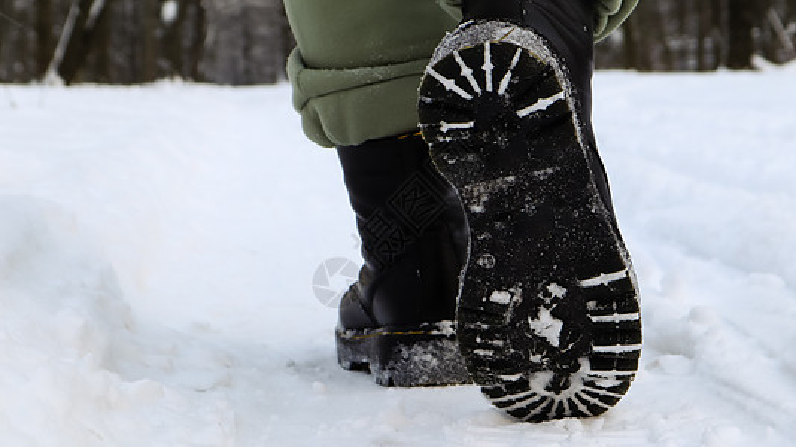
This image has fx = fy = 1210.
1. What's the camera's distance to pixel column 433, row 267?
about 938 mm
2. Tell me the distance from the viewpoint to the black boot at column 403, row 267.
about 944 mm
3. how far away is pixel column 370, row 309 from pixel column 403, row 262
about 55 mm
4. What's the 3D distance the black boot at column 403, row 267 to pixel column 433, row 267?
about 24 mm
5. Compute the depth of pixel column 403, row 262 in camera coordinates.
about 944 mm
